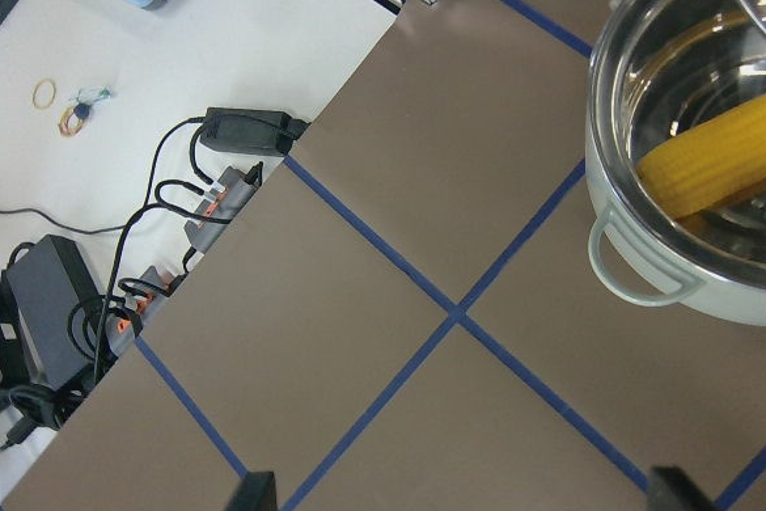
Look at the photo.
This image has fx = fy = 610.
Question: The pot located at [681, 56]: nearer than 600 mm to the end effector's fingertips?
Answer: yes

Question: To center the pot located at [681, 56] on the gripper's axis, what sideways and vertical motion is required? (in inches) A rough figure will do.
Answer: right: 7, up: 7

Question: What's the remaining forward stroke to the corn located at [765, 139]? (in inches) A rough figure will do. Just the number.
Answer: 9

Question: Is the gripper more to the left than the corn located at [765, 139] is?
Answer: yes

